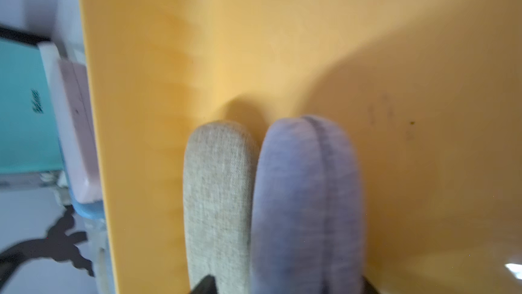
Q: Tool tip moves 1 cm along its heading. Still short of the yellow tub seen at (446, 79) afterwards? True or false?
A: True
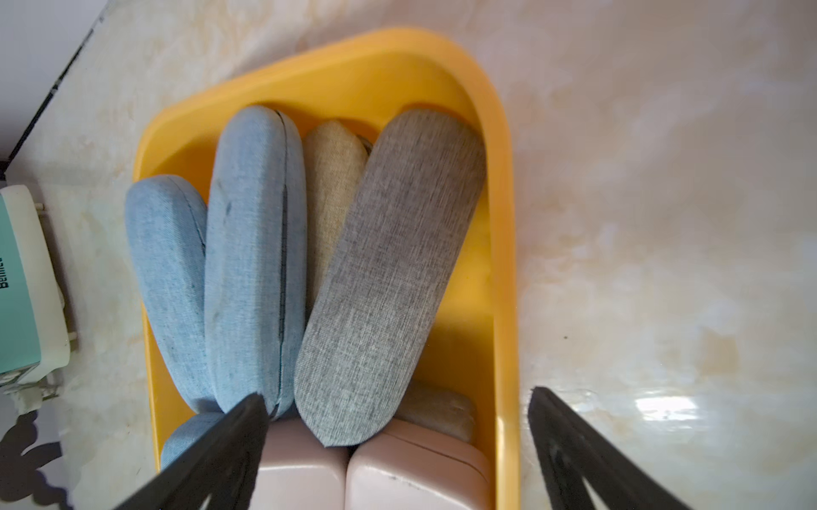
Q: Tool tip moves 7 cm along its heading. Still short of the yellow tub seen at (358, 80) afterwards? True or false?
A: True
